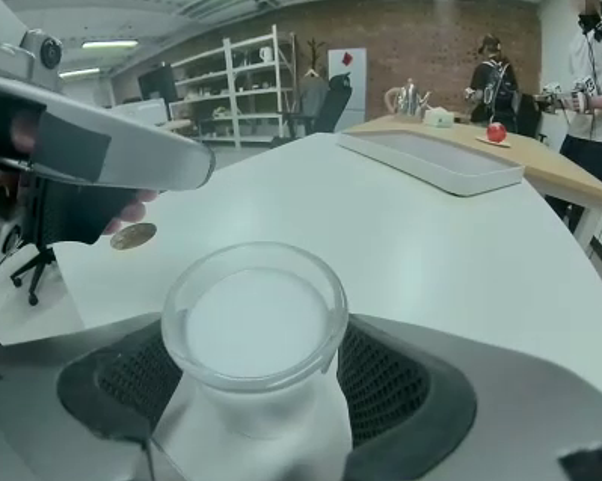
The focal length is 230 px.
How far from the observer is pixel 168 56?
3913 mm

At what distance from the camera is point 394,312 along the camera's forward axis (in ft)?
0.543

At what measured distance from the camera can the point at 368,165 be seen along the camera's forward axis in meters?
0.438

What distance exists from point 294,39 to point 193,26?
2.427 meters

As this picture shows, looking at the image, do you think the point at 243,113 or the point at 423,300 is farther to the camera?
the point at 243,113

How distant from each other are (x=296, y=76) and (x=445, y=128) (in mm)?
3334

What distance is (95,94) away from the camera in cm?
365.2

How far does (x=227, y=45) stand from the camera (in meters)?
2.825

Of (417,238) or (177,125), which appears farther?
(177,125)

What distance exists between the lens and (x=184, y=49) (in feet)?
12.093

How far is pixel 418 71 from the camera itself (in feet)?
8.814

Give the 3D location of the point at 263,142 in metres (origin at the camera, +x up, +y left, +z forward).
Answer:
(1.844, 0.674, 3.990)

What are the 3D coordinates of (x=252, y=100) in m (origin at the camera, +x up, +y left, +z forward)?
(2.678, 0.853, 3.778)

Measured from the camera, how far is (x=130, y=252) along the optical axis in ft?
0.682

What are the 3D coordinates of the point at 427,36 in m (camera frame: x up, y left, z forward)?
(2.732, -1.955, 2.350)

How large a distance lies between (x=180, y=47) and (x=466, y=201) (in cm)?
632.1

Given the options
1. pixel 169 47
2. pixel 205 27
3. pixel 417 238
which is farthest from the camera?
pixel 169 47

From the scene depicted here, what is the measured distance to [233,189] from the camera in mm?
349

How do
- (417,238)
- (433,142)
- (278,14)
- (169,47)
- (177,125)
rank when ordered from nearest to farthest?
(417,238) < (433,142) < (177,125) < (278,14) < (169,47)

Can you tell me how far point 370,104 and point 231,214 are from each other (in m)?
3.818

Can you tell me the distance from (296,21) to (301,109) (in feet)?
5.270

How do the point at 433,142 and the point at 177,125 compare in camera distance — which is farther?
the point at 177,125

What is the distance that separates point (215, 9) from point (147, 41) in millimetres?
2441
